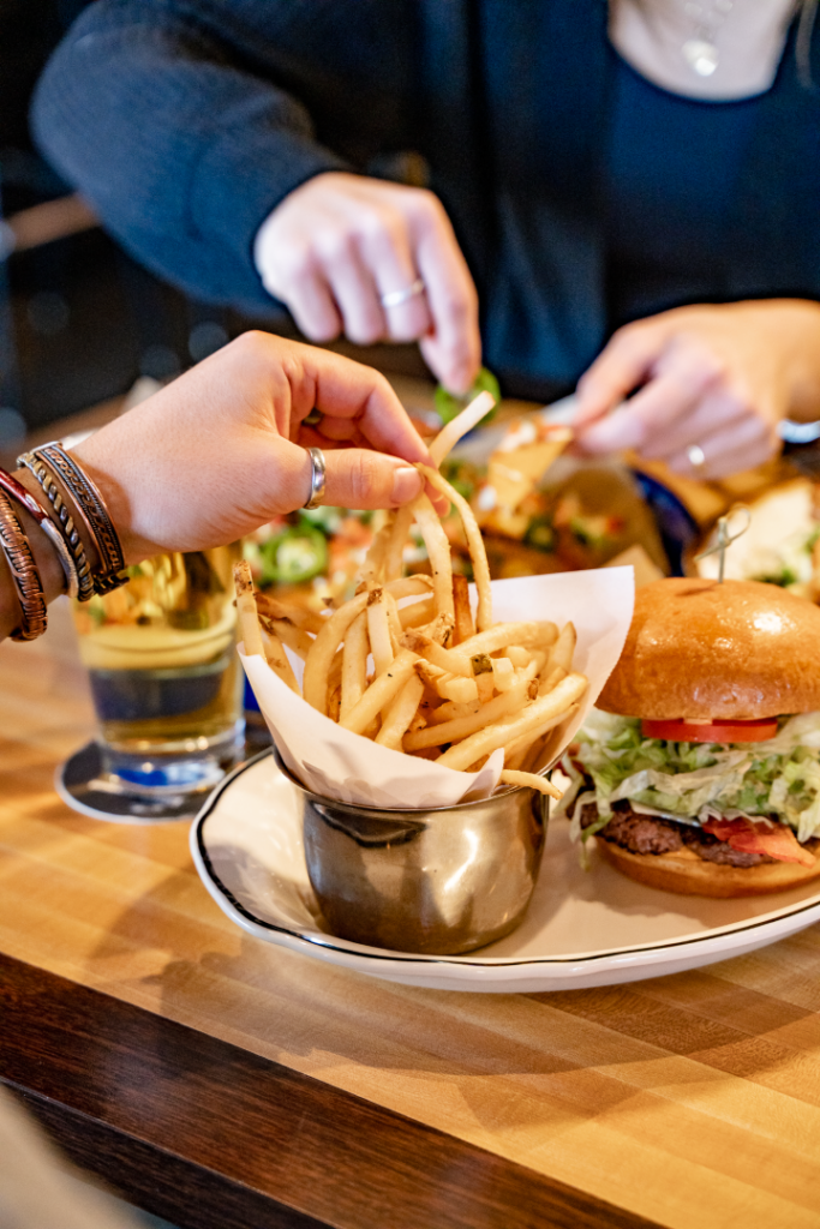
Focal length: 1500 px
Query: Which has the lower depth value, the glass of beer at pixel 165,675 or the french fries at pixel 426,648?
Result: That would be the french fries.
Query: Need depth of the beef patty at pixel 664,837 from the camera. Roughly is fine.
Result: 61 centimetres or so.
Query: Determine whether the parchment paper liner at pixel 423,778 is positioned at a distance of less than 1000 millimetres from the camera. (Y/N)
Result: Y.
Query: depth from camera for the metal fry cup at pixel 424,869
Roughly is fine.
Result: The camera is 53 centimetres from the metal fry cup at pixel 424,869.
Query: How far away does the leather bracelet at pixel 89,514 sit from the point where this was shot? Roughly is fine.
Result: Maybe 56 centimetres.
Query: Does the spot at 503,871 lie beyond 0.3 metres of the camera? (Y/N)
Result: Y.
